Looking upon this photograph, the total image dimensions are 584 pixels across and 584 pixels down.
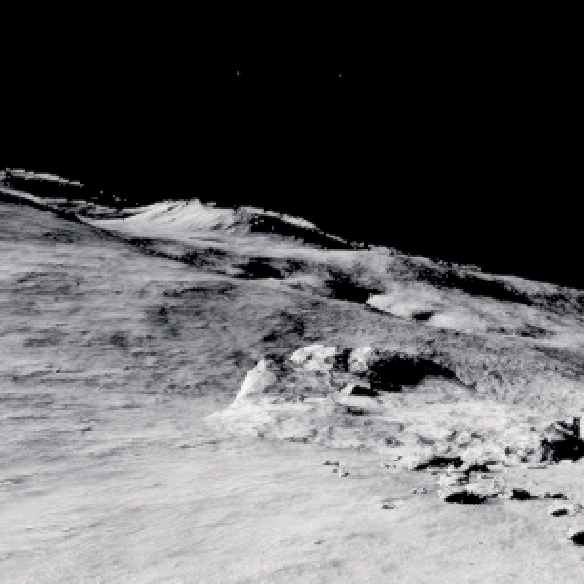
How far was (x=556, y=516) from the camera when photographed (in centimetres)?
1583

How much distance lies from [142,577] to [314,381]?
35110mm

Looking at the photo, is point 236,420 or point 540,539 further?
point 236,420

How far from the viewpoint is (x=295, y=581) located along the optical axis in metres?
11.0

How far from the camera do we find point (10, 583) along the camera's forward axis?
11.0 meters

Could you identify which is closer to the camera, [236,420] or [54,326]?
[236,420]

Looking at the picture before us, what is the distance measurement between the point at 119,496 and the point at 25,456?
663 centimetres

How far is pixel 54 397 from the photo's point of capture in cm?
3705

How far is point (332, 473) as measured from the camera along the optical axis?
22.4 m

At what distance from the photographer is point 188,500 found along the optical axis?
1723 cm

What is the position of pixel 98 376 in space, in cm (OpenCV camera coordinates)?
(-1389, 639, 4678)

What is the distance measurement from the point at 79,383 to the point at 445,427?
80.5 feet

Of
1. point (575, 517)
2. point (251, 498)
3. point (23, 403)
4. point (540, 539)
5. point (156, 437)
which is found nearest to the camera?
point (540, 539)

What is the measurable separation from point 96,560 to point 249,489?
24.1 ft

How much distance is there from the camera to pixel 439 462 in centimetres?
2617

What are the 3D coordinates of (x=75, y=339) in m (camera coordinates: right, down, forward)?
(-19.67, 4.70, 59.34)

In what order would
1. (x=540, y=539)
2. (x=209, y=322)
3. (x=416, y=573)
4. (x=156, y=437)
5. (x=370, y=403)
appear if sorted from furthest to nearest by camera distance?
(x=209, y=322)
(x=370, y=403)
(x=156, y=437)
(x=540, y=539)
(x=416, y=573)

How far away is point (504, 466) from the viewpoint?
26.5 metres

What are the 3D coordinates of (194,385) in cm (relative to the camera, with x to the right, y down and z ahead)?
(-739, 760, 4929)

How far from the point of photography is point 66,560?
39.9ft

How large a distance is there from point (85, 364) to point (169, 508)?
36383 mm

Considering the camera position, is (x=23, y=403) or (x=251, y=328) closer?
(x=23, y=403)

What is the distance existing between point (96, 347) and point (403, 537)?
4799 centimetres
